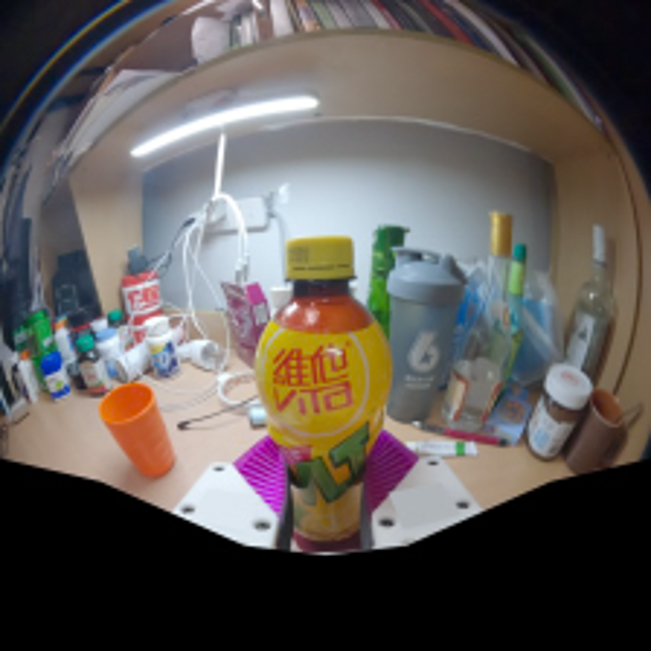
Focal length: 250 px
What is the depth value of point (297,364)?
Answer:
It's roughly 7.9 cm from the lens.
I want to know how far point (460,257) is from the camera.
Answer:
Depth: 50.6 cm.
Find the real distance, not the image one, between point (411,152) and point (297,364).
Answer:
~57.5 cm
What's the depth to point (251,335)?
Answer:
Looks like 41.6 cm.
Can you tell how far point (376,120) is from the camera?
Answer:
About 43.4 cm.
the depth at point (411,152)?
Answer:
Around 44.7 cm.
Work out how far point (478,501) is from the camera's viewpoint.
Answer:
It's about 17.8 cm away.
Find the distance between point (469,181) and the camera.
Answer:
About 44.1 cm.
